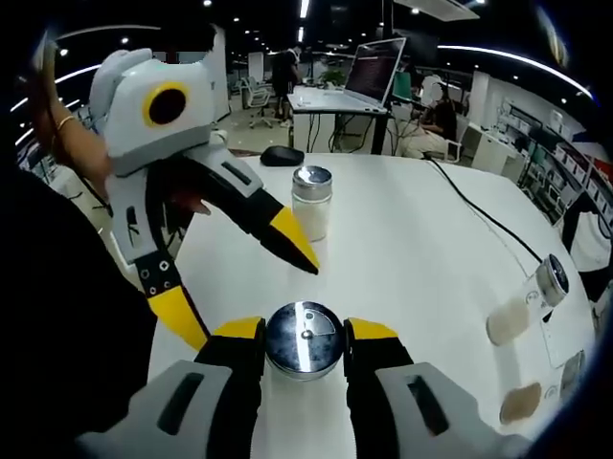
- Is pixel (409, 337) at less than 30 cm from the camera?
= Yes.
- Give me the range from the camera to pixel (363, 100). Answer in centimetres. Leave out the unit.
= 53.5
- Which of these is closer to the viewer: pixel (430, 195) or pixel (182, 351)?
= pixel (182, 351)
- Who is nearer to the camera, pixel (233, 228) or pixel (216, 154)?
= pixel (216, 154)
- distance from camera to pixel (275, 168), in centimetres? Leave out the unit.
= 42.0
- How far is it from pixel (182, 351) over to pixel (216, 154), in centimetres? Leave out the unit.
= 19.0
